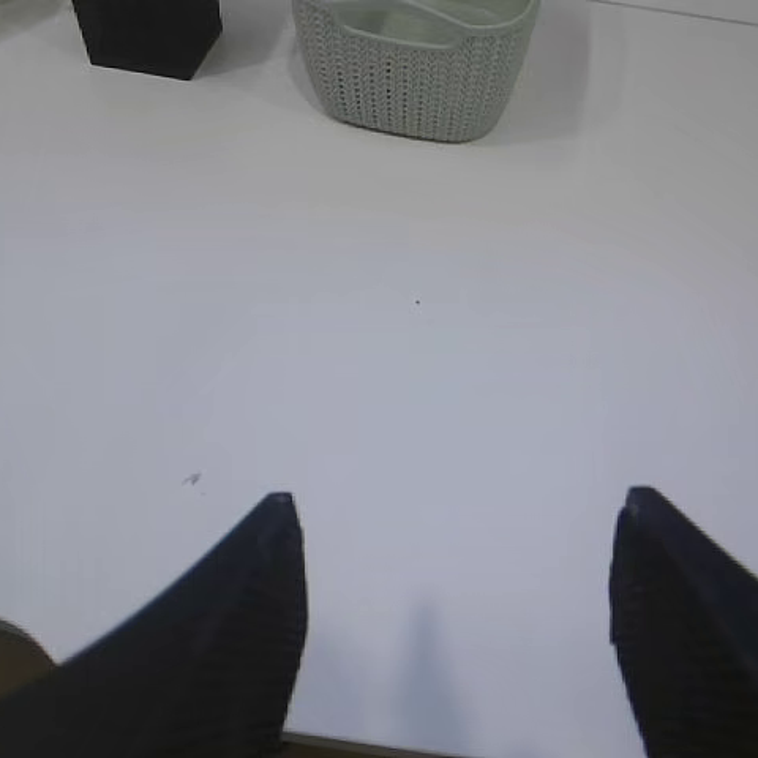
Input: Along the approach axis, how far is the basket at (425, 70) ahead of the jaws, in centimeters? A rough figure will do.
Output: 40
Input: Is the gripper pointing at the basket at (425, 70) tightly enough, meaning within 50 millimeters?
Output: Yes
